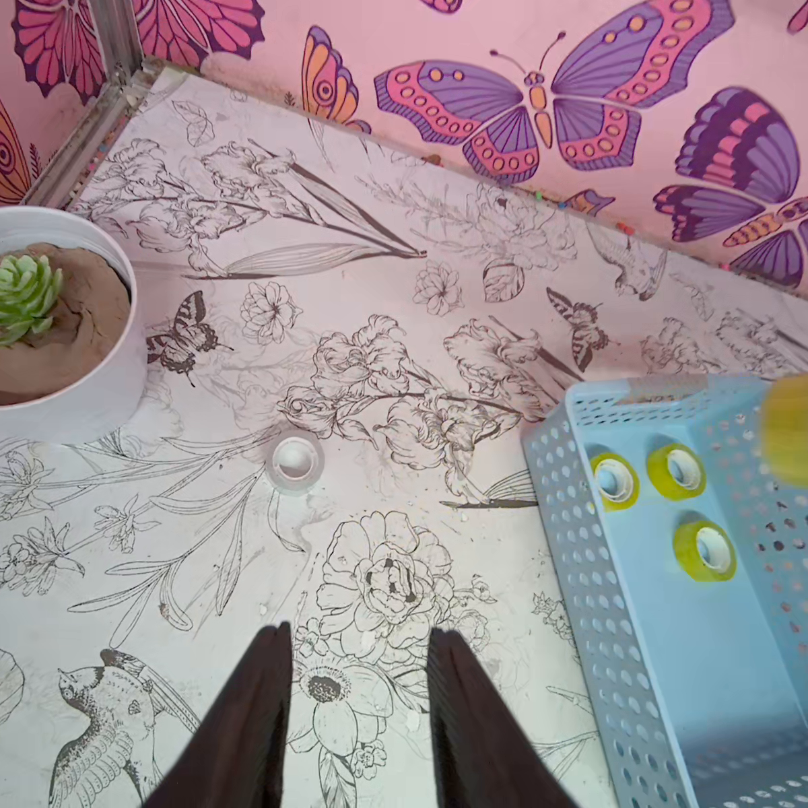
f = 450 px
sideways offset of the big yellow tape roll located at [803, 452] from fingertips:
right: 6.7 inches
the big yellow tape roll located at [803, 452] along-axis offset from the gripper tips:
3.3 inches
